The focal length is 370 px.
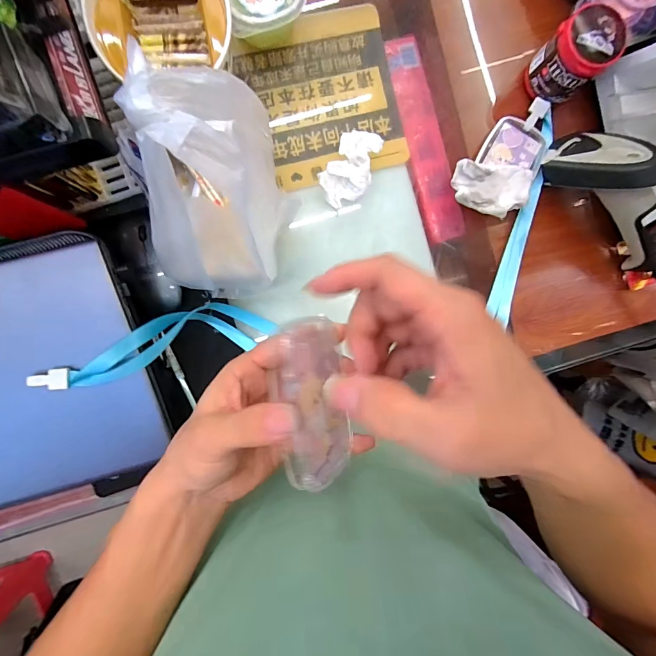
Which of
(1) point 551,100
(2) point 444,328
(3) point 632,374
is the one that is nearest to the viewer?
(2) point 444,328

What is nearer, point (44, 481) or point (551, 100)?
point (551, 100)

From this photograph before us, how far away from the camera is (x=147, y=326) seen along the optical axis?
369 millimetres

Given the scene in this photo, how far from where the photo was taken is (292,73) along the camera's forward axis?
0.452m

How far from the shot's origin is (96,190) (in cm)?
37.4

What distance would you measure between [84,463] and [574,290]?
2.227 feet

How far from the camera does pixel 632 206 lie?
390 millimetres

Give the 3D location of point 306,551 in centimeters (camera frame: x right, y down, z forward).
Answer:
(-1.3, 14.0, 23.3)

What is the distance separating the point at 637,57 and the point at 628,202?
14.5cm

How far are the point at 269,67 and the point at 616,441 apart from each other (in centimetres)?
124.1

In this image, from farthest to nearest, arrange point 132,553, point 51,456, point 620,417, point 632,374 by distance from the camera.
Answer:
point 620,417 > point 632,374 > point 51,456 > point 132,553

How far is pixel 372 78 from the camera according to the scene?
459 millimetres

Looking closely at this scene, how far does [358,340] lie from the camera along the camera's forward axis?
20.8 cm

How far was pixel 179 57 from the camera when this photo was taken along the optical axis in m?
0.369

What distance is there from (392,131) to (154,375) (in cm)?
40.8

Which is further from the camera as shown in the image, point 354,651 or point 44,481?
point 44,481

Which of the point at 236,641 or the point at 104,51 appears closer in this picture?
the point at 236,641

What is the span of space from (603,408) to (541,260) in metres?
0.871

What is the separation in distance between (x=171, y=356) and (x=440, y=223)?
380 millimetres

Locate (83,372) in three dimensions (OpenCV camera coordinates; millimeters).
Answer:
(-225, 40, 341)

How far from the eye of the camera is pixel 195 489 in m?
0.243

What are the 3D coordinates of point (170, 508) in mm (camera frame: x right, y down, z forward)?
(-104, 119, 247)

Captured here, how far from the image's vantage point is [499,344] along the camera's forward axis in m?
0.164
